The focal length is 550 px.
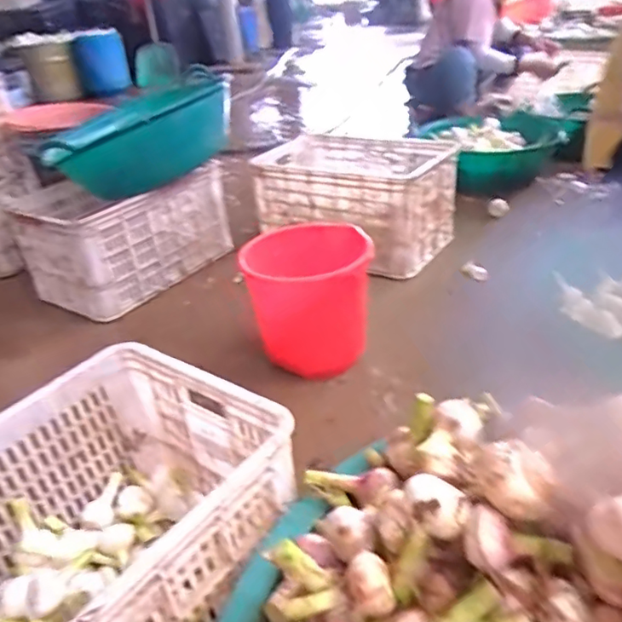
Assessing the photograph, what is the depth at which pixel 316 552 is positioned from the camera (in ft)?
1.878

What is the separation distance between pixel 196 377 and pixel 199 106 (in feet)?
3.080

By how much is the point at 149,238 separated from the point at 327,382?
69.5 cm

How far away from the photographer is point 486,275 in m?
1.510

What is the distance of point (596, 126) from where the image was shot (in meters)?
1.581

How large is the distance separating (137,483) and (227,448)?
0.216 metres

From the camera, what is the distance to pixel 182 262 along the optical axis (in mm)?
1669

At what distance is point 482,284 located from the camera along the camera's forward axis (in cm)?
150.4

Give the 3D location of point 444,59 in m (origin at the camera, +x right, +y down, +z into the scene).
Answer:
(0.591, -1.115, 2.458)

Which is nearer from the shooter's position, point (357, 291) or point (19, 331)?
point (357, 291)

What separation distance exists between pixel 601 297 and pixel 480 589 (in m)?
0.983

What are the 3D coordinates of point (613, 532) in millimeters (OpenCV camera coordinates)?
(189, 138, 347)

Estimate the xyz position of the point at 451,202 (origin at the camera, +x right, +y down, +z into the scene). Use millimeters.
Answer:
(415, -322, 1643)

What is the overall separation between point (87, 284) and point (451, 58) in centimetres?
191.2

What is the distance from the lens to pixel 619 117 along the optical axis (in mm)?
1509

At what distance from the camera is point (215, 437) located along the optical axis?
81.1 centimetres

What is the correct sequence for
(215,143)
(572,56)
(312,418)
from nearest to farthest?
(312,418) → (215,143) → (572,56)

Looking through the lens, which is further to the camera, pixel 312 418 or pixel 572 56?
pixel 572 56

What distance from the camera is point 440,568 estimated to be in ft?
1.567

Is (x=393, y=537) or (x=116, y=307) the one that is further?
(x=116, y=307)

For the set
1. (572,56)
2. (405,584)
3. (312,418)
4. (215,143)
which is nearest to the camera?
(405,584)

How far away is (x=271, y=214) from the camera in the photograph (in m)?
1.779

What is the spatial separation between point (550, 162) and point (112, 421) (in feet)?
6.105
